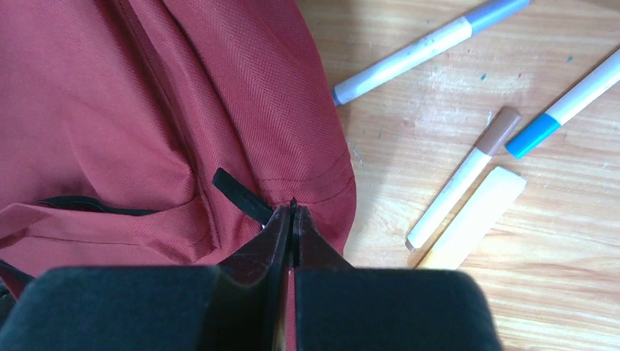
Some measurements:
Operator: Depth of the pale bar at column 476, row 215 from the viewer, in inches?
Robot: 8.7 inches.
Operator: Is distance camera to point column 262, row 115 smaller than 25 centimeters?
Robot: Yes.
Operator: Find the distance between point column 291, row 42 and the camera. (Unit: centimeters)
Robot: 14.8 centimeters.
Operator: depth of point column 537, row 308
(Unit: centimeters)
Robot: 25.6 centimeters.
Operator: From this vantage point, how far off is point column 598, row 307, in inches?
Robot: 9.6 inches.
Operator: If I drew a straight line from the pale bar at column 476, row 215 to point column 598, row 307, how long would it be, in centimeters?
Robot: 13.4 centimeters.
